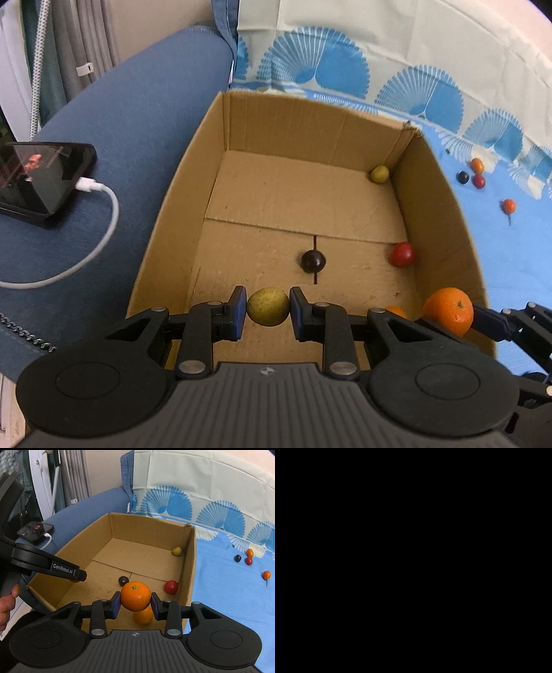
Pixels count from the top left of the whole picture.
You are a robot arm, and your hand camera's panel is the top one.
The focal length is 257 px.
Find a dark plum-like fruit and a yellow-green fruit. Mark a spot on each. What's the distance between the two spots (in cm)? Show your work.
Dark plum-like fruit: pixel (313, 261), depth ~ 26.7 cm
Yellow-green fruit: pixel (268, 307), depth ~ 13.0 cm
Difference in the image plane ~ 4.8 cm
Depth difference = 26.7 - 13.0 = 13.7 cm
Straight-line distance = sqrt(difference in the image plane**2 + depth difference**2) = sqrt(4.8**2 + 13.7**2) = 14.5 cm
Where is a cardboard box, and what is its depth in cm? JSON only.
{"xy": [166, 221], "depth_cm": 18.4}
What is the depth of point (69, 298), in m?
0.133
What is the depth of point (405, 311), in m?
0.254
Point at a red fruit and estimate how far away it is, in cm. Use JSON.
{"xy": [402, 254], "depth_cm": 27.6}
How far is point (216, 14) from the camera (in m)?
0.404
